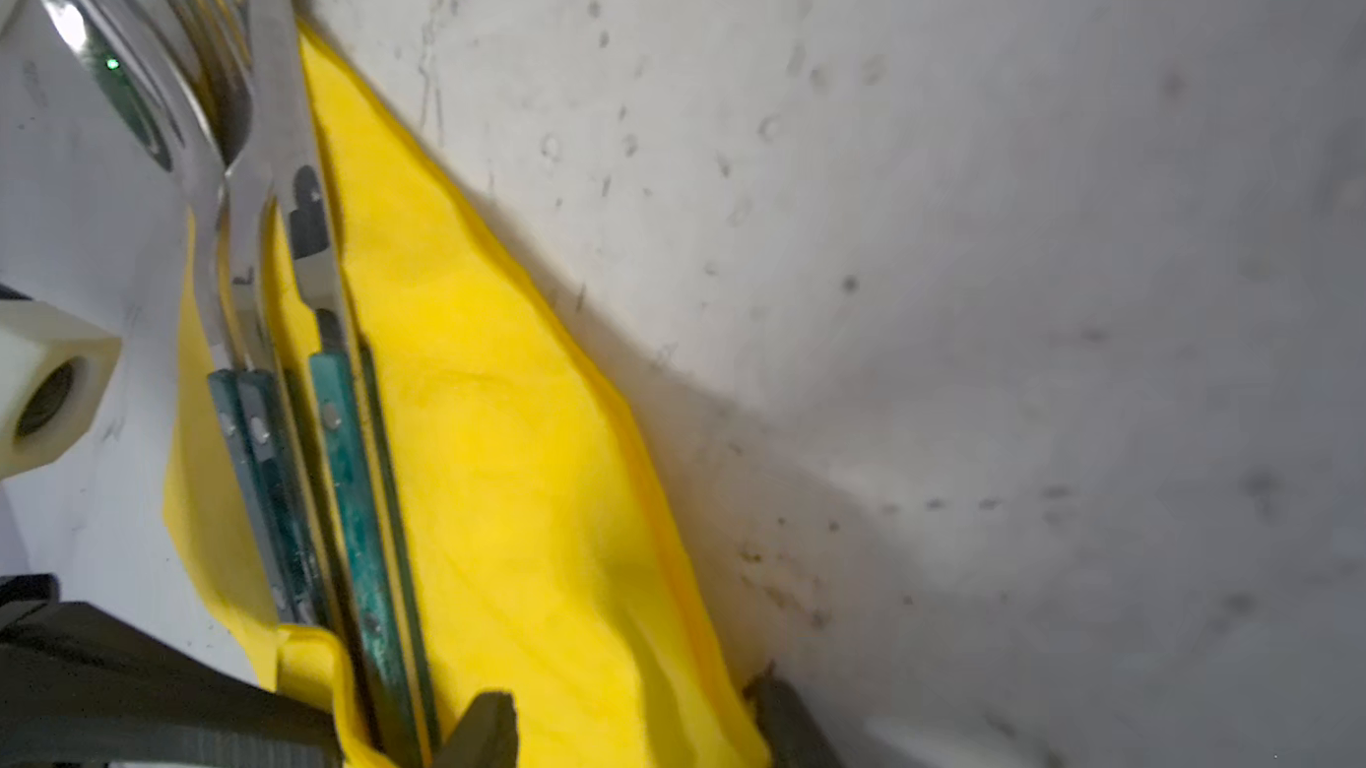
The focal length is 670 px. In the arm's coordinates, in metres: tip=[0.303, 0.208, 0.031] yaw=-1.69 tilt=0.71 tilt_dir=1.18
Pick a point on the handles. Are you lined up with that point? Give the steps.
Handles: at (350, 507)
Where the gripper would land if lowered straight down: (630, 710)
Gap right in the picture ~ -0.078 m
Gap up in the picture ~ 0.003 m
Picture right, in the arm's axes = (cos(yaw), sin(yaw)) = (cos(-1.69), sin(-1.69)) = (-0.119, -0.993)
Picture up, in the arm's axes = (-sin(yaw), cos(yaw)) = (0.993, -0.119)
Move = gap right * picture right + gap up * picture up = -0.078 * (-0.119, -0.993) + 0.003 * (0.993, -0.119) = (0.012, 0.077) m
Goal = tip + move = (0.303, 0.208) + (0.012, 0.077) = (0.315, 0.285) m
Distance to move = sqrt(0.012**2 + 0.077**2) = 0.078 m
Lined up (within 0.02 m)? 0.078 >= 0.02, so no
